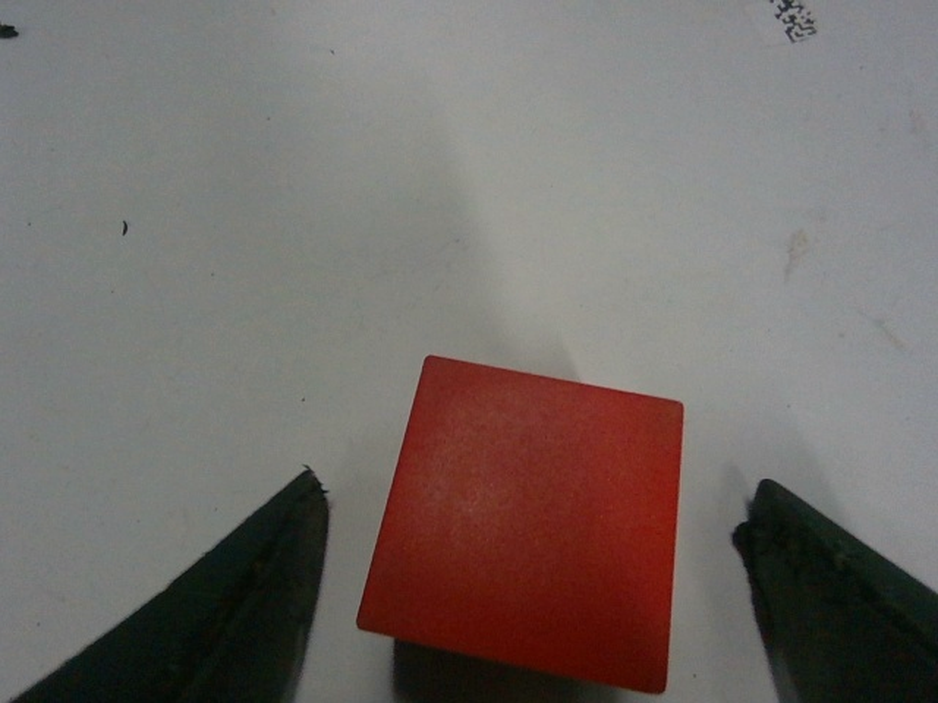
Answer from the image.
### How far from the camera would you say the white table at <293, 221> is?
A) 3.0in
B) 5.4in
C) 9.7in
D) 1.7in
B)

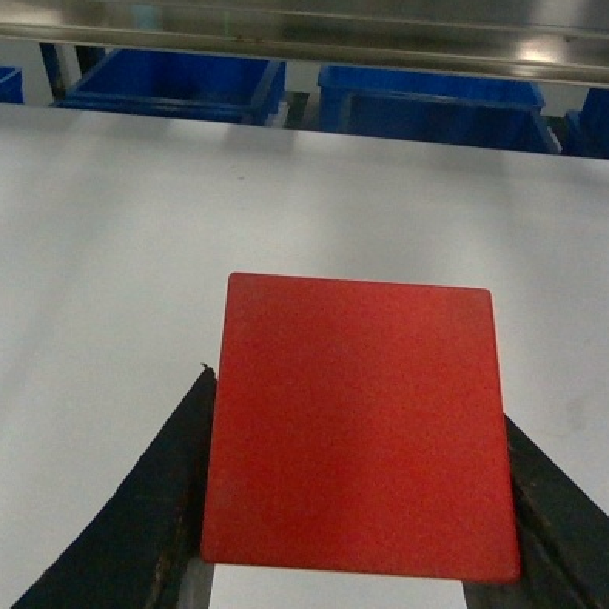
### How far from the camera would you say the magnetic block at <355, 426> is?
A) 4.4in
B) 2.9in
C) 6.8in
B)

